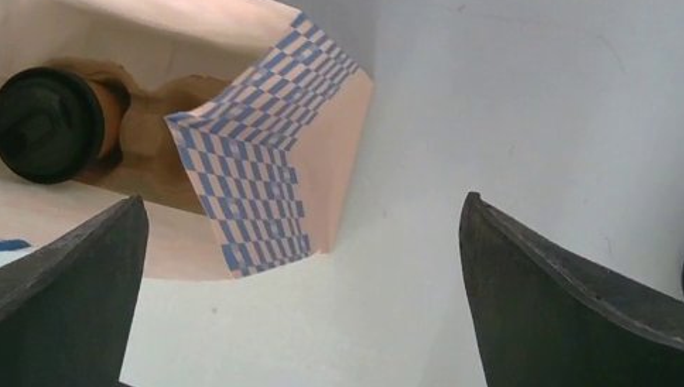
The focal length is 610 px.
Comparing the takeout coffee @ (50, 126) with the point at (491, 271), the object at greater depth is the takeout coffee @ (50, 126).
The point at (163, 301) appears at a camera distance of 54.1 cm.
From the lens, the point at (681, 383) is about 6.6 cm away.
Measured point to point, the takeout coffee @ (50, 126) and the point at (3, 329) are 39.9 cm apart.
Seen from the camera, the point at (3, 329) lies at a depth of 7.8 cm.
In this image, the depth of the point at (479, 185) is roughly 50.9 cm.
